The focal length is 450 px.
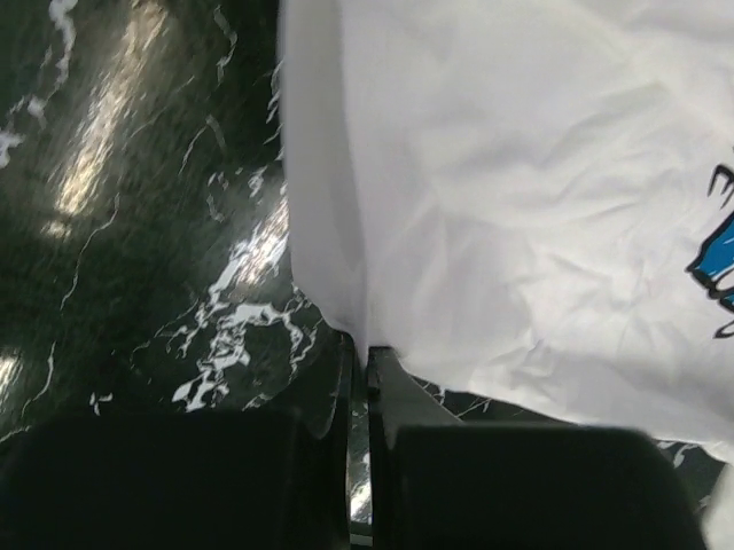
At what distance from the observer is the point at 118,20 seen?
165mm

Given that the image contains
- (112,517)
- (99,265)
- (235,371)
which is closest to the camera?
(112,517)

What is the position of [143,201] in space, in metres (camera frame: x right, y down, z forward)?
(-0.101, -0.035, 0.200)

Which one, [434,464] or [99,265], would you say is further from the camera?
[99,265]

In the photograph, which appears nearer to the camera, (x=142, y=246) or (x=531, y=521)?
(x=531, y=521)

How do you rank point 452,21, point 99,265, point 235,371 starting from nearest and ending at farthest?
1. point 452,21
2. point 99,265
3. point 235,371

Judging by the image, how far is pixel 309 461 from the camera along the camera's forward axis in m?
0.045

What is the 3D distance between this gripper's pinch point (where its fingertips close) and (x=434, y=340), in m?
0.118

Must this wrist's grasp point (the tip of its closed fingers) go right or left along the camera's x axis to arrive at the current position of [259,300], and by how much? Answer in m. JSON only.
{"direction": "left", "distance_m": 0.057}

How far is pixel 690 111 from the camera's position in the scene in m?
0.239

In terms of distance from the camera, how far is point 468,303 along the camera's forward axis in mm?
258

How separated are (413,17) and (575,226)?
15.0 cm

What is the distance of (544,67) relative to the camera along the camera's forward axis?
20.8 centimetres

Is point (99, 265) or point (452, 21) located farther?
point (99, 265)

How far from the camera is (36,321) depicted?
0.713 feet

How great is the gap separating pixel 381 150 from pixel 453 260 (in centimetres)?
7.4

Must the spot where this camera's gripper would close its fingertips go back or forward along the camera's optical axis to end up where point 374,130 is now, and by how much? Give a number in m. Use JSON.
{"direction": "forward", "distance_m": 0.052}

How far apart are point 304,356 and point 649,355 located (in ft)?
0.866

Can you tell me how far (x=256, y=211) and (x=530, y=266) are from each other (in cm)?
16.2

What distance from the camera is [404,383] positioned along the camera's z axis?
96mm

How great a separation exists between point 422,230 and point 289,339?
3.94 inches

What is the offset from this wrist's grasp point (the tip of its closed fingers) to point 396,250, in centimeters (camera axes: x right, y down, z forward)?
(1.6, -3.4, 7.5)

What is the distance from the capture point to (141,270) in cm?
21.7

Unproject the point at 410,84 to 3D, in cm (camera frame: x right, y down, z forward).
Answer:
(1.8, -8.6, 19.7)

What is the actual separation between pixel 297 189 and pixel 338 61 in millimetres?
58

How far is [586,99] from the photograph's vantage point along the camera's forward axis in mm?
222

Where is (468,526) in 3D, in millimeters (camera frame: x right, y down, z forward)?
(7, 17, 30)
